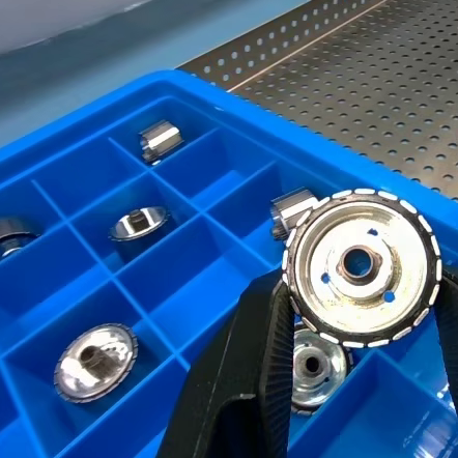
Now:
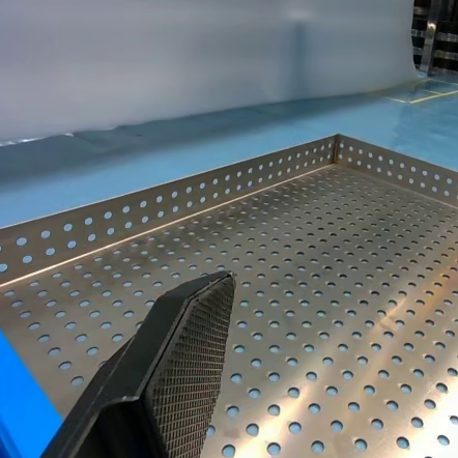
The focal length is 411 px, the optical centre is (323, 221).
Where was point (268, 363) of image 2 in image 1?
[429, 130]
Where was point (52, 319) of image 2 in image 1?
hidden
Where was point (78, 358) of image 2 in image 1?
hidden
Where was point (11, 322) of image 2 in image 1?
hidden
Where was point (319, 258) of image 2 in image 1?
[447, 54]
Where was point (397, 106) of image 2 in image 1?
out of view
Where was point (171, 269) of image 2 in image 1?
[323, 80]
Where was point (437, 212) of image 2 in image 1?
out of view
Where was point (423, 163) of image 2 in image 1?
out of view
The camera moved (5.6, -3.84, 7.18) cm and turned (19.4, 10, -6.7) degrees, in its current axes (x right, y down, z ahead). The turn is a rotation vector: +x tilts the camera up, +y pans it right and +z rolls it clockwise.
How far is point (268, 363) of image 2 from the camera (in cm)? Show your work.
Same point in image 1: (429, 130)
Lens distortion: small
Without the rotation = (429, 130) rotated by (-19.4, -10, 6.7) degrees = (355, 280)
Parallax in x = 355 - 268 = 87 px
Pixels from centre = 355 - 323 = 32 px
Depth = (focal length * move right - pixels from centre * move ahead) / parallax = (411 * 5.6 - 32 * 7.18) / 87 = (2301.6 - 229.76) / 87 = 2071.84 / 87 = 23.8 cm
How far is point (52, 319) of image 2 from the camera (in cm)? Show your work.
Same point in image 1: hidden, so can't triangulate
Depth ≈ 24.9 cm
